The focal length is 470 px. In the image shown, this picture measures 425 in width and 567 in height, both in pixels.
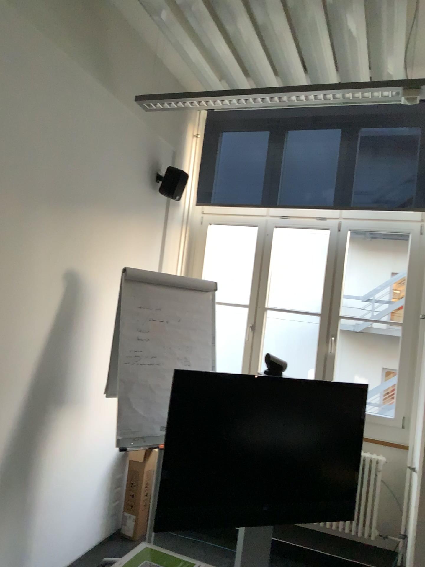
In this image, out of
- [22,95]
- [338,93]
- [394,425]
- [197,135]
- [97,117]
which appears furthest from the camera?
[197,135]

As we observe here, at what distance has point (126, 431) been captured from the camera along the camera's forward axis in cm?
291

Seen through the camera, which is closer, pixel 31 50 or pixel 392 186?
pixel 31 50

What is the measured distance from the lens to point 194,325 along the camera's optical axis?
10.4 ft

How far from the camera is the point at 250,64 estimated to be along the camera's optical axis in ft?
10.3

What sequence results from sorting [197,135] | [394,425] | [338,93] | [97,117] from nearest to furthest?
1. [338,93]
2. [97,117]
3. [394,425]
4. [197,135]

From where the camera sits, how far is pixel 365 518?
3.48 metres

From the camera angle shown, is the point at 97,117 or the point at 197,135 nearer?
the point at 97,117

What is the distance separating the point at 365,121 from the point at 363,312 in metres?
1.56

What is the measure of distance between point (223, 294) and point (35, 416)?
2196 mm

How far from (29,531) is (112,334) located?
3.91 ft

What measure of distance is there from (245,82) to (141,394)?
2.27 metres

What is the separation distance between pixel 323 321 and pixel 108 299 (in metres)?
1.79

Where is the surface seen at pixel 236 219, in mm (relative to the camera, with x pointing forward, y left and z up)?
(4234, -226, 522)

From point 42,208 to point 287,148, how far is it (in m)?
2.40

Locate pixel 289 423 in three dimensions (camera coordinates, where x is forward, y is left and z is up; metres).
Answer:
(2.76, -0.46, -0.85)

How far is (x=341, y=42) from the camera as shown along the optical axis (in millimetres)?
2656

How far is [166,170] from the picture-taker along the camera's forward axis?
3.69 metres

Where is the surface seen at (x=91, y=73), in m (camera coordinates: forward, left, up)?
(2.77, 0.71, 1.20)

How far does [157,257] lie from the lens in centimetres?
376

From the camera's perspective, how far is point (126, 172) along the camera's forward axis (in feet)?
10.7

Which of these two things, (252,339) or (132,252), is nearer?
(132,252)

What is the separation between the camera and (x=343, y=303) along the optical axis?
151 inches
